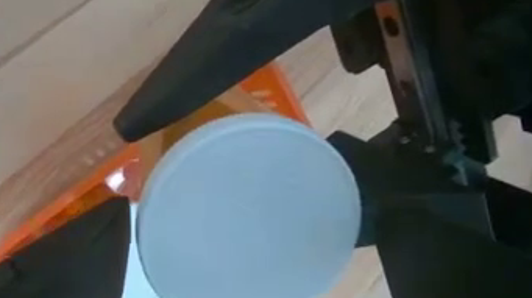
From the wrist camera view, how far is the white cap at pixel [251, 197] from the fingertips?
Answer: 1.2 cm
